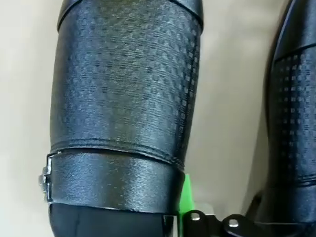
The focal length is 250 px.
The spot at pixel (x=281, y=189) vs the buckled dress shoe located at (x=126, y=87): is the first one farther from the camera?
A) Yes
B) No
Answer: A
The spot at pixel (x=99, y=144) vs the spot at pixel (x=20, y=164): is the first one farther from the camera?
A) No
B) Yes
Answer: A
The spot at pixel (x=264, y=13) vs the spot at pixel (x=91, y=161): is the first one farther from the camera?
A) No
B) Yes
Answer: B
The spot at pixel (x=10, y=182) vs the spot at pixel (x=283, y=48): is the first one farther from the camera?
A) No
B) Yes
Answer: B
